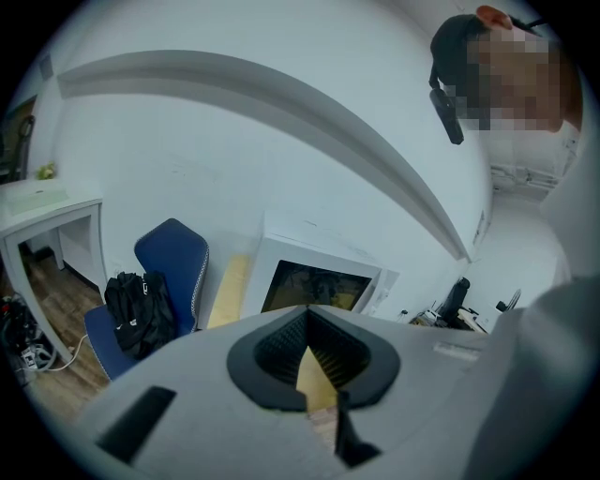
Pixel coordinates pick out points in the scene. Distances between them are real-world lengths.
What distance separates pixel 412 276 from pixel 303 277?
1.468 metres

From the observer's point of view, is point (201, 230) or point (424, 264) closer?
point (201, 230)

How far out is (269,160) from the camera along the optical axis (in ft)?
1.878

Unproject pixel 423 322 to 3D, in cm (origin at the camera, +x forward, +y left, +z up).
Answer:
(149.4, -173.6, -122.7)

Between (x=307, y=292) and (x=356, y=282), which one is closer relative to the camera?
(x=307, y=292)

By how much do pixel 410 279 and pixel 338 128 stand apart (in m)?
1.462

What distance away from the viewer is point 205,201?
544 mm

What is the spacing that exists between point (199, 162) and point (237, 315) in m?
0.619

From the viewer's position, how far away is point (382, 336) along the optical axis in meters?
0.060

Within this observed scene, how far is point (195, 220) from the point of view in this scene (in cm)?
55.2

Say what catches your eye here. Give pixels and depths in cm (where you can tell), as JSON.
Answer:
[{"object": "white desk", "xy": [47, 211]}, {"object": "black bag", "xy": [142, 314]}, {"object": "microwave", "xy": [314, 282], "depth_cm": 31.2}]

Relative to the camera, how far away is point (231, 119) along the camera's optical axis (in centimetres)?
46.7

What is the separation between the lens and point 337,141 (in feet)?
2.044

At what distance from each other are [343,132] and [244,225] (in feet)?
2.211

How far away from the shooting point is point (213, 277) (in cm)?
65.4

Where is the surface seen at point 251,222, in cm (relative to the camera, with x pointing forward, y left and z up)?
(63.3, 23.9, 6.9)

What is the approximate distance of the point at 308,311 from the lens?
3.93 inches

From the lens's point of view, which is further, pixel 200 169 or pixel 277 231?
pixel 200 169
